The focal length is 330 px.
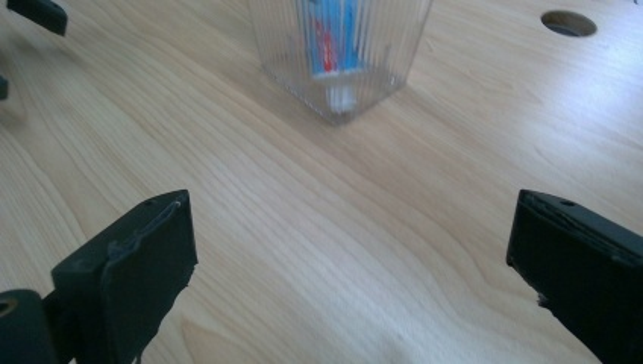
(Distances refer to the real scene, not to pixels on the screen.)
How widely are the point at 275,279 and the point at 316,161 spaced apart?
0.275 ft

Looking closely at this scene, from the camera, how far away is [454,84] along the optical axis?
0.881ft

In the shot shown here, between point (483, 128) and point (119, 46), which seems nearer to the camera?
point (483, 128)

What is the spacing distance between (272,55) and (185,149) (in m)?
0.098

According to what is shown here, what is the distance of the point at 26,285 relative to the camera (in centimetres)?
17.6

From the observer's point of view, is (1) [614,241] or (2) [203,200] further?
(2) [203,200]

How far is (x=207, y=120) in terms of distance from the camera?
0.247m

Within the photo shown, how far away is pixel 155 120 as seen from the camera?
0.248 meters

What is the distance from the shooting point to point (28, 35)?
0.315 metres

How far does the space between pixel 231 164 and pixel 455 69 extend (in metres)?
0.203

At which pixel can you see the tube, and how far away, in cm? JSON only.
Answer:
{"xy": [329, 37], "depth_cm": 19.7}

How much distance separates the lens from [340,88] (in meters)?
0.219

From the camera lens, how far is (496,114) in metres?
0.248

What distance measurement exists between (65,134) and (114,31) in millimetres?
137

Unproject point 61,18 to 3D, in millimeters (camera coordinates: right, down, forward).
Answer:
(-214, -134, 270)

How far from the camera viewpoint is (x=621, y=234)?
0.067m

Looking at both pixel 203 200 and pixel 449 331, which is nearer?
pixel 449 331

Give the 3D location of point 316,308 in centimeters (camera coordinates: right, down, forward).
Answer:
(-0.2, 6.5, 16.9)
